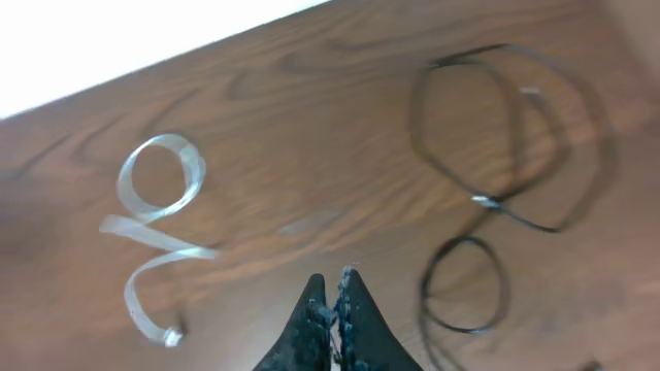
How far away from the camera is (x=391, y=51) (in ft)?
1.590

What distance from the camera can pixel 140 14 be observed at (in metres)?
0.423

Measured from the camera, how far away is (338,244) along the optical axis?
1.424ft

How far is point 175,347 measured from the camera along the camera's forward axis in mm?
422

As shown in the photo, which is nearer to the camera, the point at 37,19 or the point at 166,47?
the point at 37,19

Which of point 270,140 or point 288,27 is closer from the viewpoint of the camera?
point 270,140

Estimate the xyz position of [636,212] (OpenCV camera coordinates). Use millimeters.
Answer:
(389, 36, 416)

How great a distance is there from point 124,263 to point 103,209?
0.274ft

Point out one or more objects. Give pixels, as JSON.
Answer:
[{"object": "white cord", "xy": [155, 236]}, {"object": "black cord", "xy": [485, 201]}]

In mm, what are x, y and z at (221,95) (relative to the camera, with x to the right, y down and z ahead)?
(-155, -130, 490)

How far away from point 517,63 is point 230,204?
44.5cm

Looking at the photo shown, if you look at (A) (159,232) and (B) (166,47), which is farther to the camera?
(B) (166,47)

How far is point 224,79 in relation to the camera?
19.46 inches

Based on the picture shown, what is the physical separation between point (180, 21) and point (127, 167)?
0.218 metres

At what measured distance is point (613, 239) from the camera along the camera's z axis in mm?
411

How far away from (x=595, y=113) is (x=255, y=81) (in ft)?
1.546

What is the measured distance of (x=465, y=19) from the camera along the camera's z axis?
0.486 meters

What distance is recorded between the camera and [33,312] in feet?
1.459
